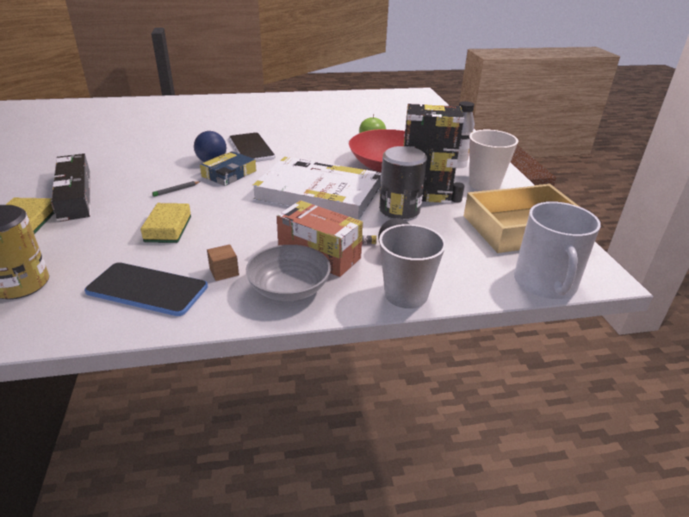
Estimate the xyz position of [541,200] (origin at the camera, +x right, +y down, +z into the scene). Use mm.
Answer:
(359, -106, 938)

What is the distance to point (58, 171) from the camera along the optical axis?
940mm

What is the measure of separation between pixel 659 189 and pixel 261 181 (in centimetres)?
147.3

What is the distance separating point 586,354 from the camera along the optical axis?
1927 millimetres

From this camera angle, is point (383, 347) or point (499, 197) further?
point (383, 347)

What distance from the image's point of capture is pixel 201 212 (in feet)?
2.98

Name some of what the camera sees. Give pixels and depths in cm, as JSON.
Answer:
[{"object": "cup", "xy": [406, 272], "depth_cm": 65.8}, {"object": "can", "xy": [402, 183], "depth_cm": 85.4}, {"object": "book", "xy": [319, 186], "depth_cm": 93.6}, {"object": "cube", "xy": [223, 262], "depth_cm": 73.0}]

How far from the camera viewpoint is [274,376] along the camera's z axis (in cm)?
180.3

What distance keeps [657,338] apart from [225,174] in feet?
6.04

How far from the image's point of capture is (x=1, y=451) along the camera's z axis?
1.25 meters

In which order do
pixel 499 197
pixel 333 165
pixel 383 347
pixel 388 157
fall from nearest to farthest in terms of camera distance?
pixel 388 157
pixel 499 197
pixel 333 165
pixel 383 347

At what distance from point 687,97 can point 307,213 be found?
1.47 m

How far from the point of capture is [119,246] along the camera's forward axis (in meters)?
0.81

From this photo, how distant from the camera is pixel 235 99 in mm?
1429

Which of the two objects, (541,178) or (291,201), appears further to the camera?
(541,178)

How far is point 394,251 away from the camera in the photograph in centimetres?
72.1

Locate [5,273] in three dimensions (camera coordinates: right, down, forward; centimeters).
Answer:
(-44.2, 2.0, 67.2)

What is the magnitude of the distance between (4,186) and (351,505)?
1.14 metres
